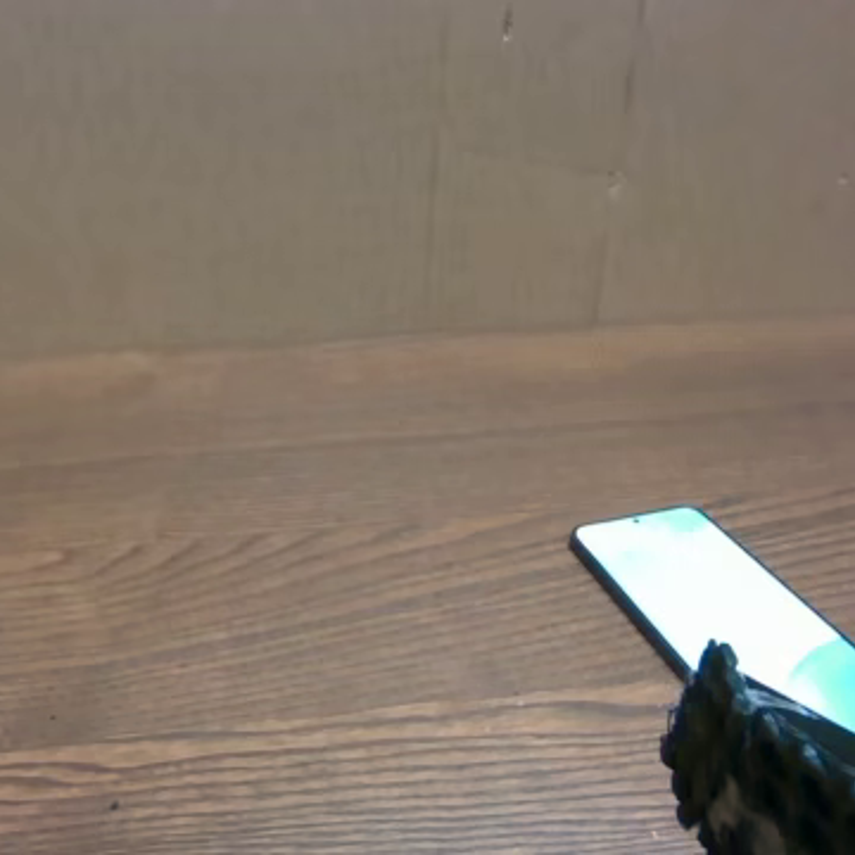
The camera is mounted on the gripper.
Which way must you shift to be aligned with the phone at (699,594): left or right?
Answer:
Relative to my fingers, the phone at (699,594) is on my right.
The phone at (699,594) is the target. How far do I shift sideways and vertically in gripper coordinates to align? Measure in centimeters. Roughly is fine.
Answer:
In the tool frame, pointing the fingers straight at the phone at (699,594) calls for a shift of 17 centimeters to the right and 15 centimeters down.
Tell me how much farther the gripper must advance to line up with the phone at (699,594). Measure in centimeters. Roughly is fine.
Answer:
Only counting the approach direction, the phone at (699,594) is forward of the fingertip plane by 21 centimeters.
